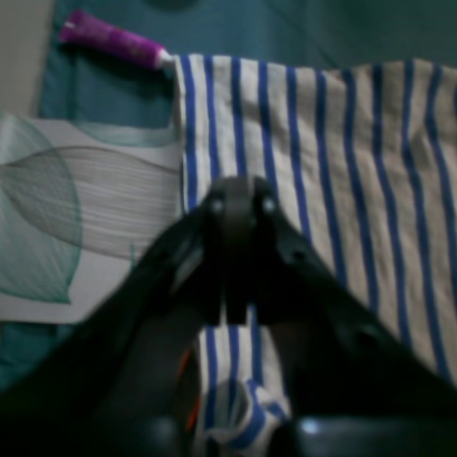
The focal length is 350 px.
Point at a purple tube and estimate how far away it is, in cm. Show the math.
Position in the image: (113, 44)
Endpoints: (64, 24), (169, 57)
Apparent span = √((169 − 64)² + (57 − 24)²) = 110 px
True span ≈ 7.4 cm
Depth = focal length × true span ÷ apparent span = 350 × 7.4 ÷ 110 = 23.5 cm
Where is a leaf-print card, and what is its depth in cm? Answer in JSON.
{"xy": [68, 216], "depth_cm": 20.4}
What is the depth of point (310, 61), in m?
0.23
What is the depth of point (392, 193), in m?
0.21
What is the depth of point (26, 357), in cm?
18.9
